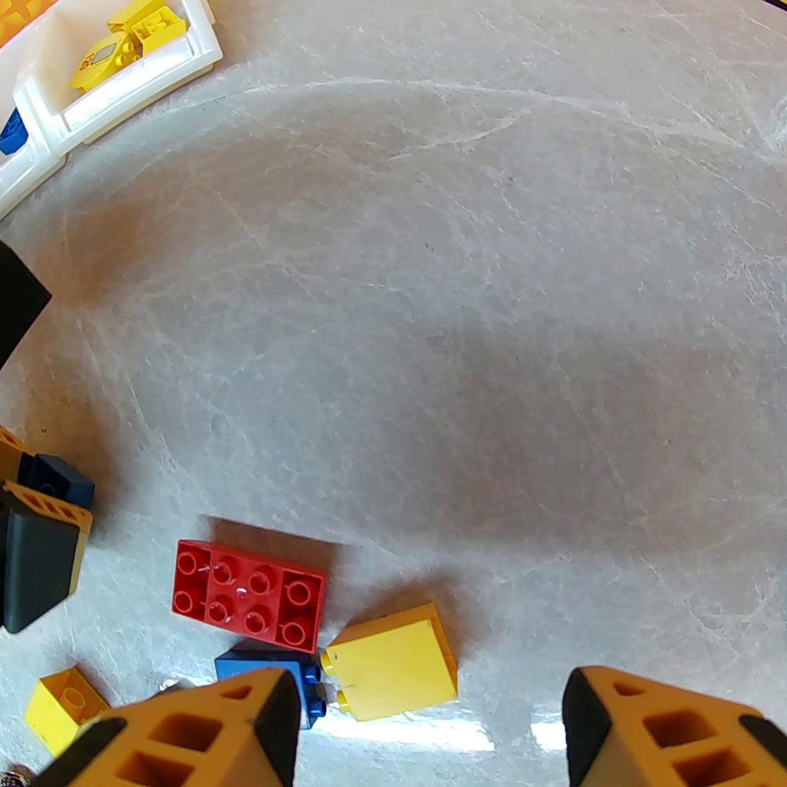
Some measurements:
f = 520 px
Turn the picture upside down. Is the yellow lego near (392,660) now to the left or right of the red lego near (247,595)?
Left.

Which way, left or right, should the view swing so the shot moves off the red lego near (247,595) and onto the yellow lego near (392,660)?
Right.

